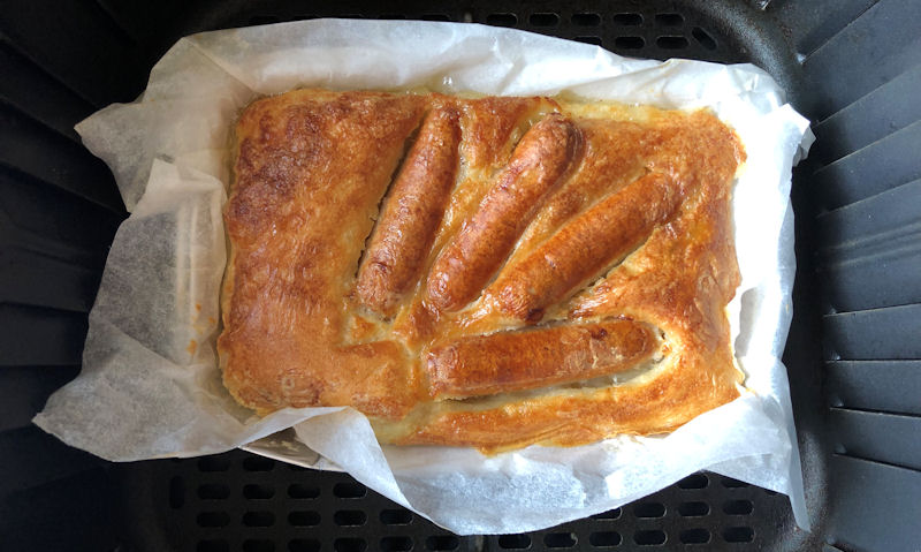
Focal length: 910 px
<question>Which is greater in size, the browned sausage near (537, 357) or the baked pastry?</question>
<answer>the baked pastry</answer>
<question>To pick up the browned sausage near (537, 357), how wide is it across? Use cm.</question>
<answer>2.4 cm</answer>
